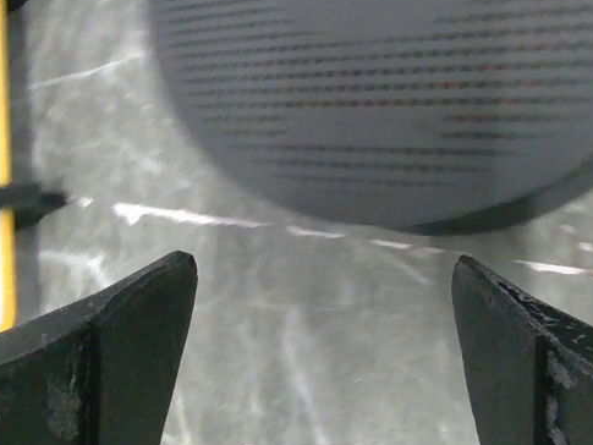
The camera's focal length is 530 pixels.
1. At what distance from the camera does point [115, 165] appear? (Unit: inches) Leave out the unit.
12.0
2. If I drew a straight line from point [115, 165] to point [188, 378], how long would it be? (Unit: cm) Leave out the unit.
12.4
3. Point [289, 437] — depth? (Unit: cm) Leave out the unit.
23.4
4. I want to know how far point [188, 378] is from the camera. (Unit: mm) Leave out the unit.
265
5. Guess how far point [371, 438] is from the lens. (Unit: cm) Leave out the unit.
21.4
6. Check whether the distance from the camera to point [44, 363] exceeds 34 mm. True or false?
True.
